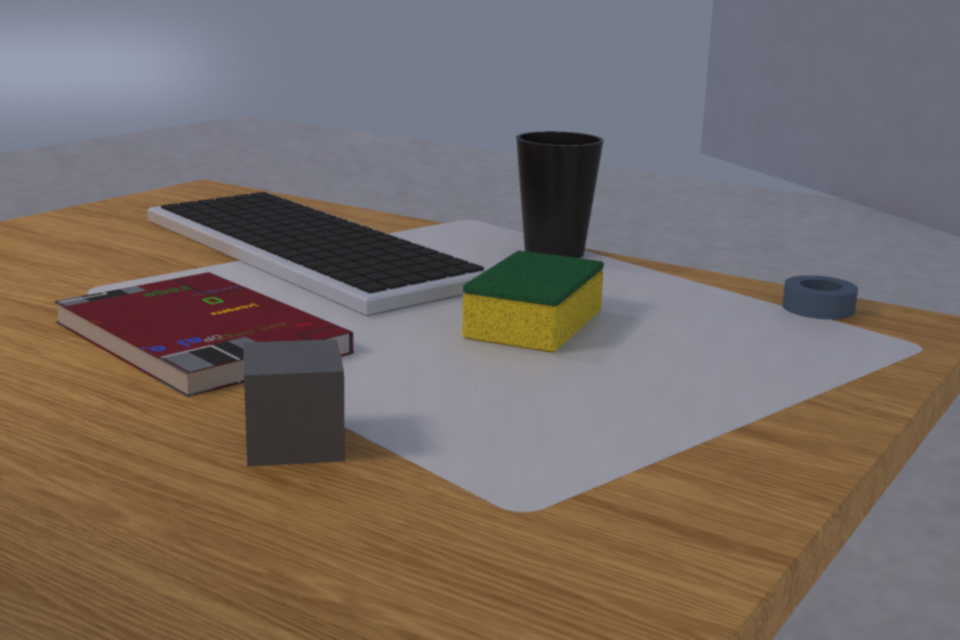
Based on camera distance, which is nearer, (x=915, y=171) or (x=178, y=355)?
(x=178, y=355)

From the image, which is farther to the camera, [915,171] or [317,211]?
[915,171]

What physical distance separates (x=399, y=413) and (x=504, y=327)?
14.0cm

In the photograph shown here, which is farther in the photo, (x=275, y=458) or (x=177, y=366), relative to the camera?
(x=177, y=366)

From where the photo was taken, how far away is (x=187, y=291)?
870 mm

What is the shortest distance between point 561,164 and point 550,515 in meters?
0.475

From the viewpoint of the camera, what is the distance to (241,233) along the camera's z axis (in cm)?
103.2

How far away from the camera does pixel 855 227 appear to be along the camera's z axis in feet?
15.492

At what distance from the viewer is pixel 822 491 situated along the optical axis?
620 mm

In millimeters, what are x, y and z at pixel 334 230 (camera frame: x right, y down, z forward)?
(-128, -79, 1051)

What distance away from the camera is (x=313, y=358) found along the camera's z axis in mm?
641

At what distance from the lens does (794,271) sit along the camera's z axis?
407.5 cm

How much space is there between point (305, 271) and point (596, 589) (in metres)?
0.480

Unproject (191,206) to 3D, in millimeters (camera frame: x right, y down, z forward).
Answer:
(-271, -107, 1125)

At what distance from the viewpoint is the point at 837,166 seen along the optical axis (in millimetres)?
5243

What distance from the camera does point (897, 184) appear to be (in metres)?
4.906

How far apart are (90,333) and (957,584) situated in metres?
1.776
